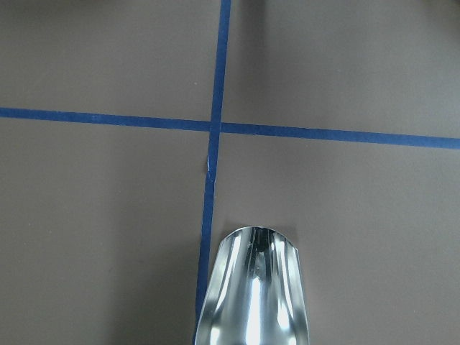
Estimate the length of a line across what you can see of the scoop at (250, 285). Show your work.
True span ≈ 8.6 cm
Endpoints: (208, 285), (302, 285)
Apparent span = 302 - 208 = 94 px
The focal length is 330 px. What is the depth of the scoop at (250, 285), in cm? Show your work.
Depth = focal length * true span / apparent span = 330 * 8.6 / 94 = 30.2 cm
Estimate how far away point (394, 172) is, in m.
0.316
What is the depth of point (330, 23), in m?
0.323
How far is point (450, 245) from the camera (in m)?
0.312
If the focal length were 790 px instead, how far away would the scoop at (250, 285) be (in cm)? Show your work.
Depth = focal length * true span / apparent span = 790 * 8.6 / 94 = 72.3 cm
